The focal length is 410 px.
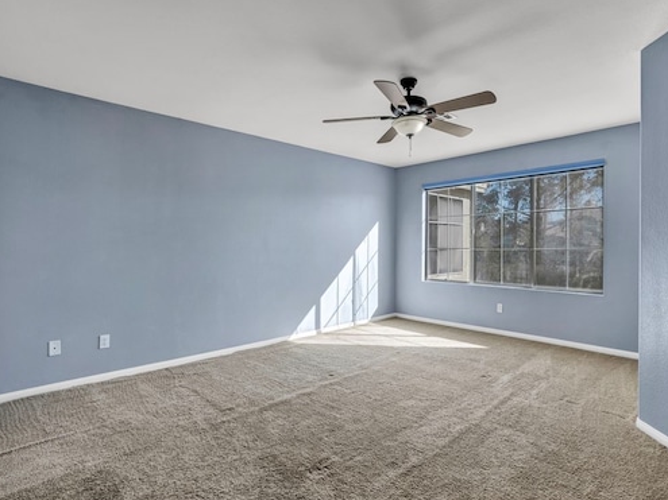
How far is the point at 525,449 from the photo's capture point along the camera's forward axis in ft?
7.81

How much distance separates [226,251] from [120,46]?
2325 mm

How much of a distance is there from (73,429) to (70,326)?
1079mm

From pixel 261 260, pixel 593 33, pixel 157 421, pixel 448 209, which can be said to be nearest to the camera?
pixel 593 33

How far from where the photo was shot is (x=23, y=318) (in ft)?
11.4

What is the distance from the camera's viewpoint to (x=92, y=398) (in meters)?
3.44

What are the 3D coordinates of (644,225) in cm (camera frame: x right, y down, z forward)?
(208, -16, 254)

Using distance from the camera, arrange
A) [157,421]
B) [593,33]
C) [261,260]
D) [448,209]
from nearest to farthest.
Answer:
1. [593,33]
2. [157,421]
3. [261,260]
4. [448,209]

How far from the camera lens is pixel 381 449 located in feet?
8.10

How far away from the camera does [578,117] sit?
3924 mm

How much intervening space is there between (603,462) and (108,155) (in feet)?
14.6

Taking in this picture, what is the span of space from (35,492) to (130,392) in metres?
1.35

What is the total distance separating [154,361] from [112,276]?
3.00 ft

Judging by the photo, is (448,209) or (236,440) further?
(448,209)

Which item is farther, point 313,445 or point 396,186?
point 396,186

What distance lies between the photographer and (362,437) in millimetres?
2631

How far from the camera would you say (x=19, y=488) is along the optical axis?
2.24m

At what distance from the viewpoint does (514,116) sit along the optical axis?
3.89 meters

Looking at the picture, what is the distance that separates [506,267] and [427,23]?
12.7ft

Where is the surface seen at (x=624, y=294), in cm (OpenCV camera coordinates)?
(318, 49, 418)

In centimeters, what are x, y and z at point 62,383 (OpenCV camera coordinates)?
(-225, 112, 366)

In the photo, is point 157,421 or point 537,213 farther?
point 537,213

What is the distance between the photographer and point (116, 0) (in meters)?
2.28
